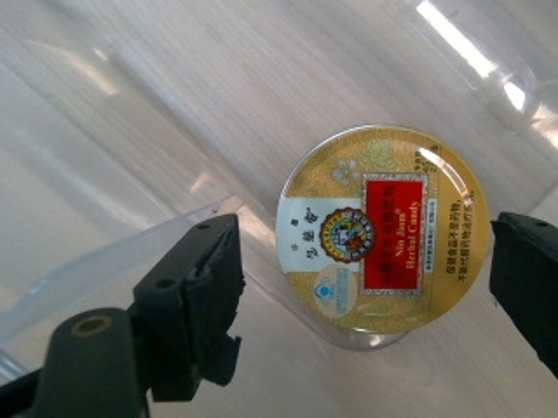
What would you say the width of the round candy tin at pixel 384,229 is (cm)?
6.8 centimeters
